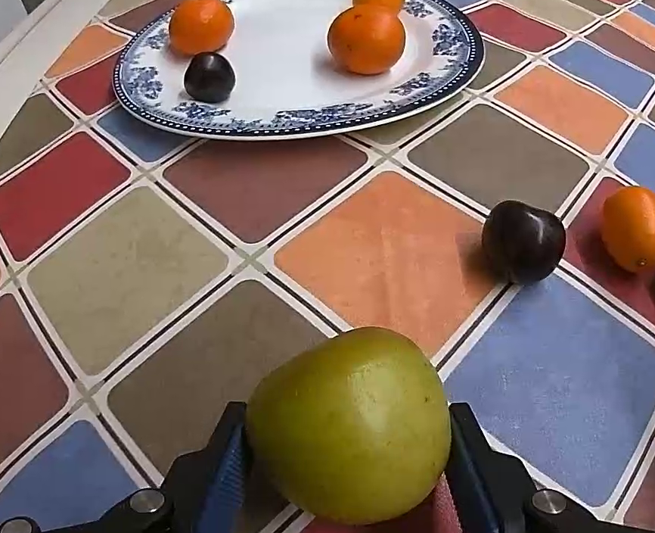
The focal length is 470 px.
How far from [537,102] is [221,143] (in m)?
0.166

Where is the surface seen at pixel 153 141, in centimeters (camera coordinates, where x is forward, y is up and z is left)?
(21.1, 6.1, 8.5)

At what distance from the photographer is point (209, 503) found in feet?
0.254

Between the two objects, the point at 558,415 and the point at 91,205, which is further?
the point at 91,205

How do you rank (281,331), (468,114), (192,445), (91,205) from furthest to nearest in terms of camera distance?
(468,114) → (91,205) → (281,331) → (192,445)

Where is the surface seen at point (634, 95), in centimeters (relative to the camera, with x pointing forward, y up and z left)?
(23.9, 11.5, -19.7)

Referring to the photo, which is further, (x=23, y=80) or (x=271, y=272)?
(x=23, y=80)

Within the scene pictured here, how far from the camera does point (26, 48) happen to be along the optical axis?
0.313 metres

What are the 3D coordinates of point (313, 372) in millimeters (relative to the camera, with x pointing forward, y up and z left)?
(92, -21, 3)

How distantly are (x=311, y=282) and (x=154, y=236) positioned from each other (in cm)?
6.7

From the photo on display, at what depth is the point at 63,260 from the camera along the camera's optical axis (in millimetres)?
170

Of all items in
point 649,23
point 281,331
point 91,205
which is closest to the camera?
point 281,331

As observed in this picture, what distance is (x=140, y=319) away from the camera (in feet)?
0.502

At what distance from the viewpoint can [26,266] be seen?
16.9cm

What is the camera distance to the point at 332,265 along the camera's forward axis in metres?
0.164

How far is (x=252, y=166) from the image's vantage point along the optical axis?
0.643ft

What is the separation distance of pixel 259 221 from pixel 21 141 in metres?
0.170

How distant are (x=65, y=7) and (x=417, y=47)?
1.199ft

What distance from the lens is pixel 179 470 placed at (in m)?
0.086

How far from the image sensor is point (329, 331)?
14.8 cm

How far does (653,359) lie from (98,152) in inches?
10.25

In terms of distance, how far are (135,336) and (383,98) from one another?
0.487 feet
